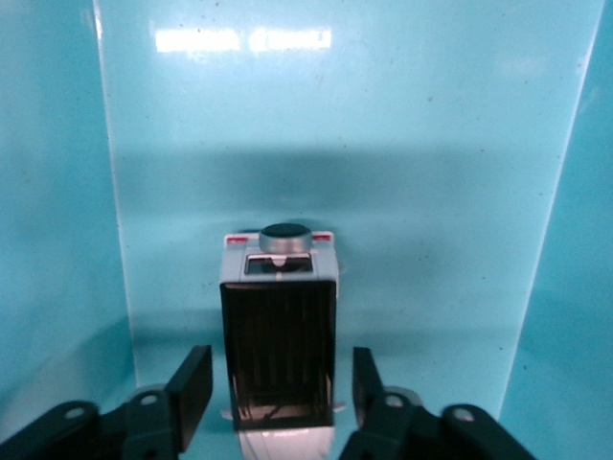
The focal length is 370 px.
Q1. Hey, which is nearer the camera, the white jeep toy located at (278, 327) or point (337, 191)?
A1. The white jeep toy located at (278, 327).

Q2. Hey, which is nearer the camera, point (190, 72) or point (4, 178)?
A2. Point (4, 178).

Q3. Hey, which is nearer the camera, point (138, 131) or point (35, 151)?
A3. Point (35, 151).

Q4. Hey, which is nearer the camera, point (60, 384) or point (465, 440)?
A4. Point (465, 440).

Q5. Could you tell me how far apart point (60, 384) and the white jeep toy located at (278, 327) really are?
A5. 8.5 centimetres.

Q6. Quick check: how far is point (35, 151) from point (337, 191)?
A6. 11.9 centimetres.

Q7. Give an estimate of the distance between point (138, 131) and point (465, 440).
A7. 16.8 centimetres.

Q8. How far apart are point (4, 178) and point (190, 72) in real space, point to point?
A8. 8.3 centimetres.

